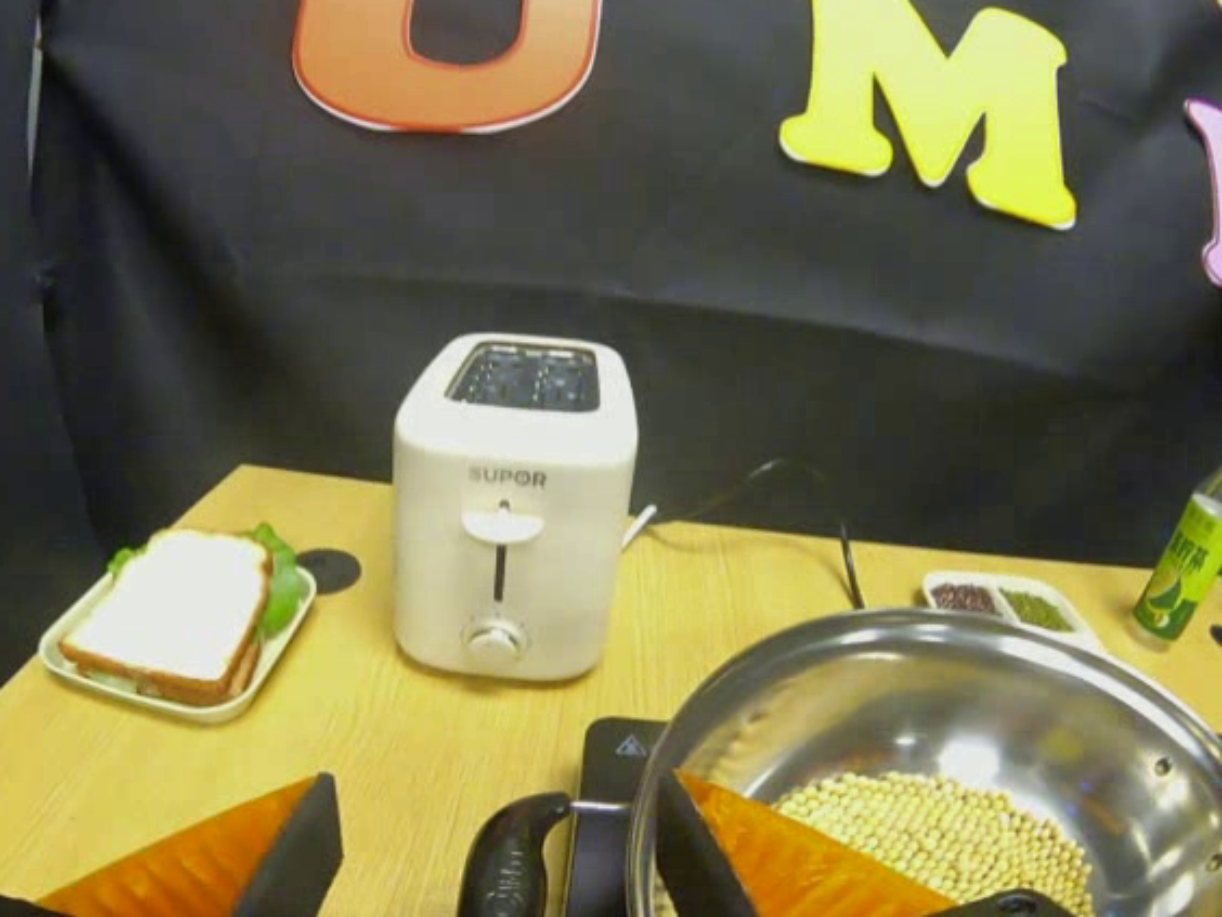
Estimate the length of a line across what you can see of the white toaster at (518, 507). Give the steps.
Physical size ≈ 10.8 cm
Edge pixels: (394, 498), (627, 515)
Apparent size = √((627 - 394)² + (515 - 498)²) = 234 px
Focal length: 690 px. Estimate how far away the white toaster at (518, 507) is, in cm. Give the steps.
Depth = focal length · physical size / apparent size = 690 · 10.8 / 234 = 31.8 cm
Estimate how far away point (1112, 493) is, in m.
0.593
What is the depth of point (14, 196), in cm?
44.0
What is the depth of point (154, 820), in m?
0.233
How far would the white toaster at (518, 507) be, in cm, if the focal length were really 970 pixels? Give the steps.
Depth = focal length · physical size / apparent size = 970 · 10.8 / 234 = 44.8 cm
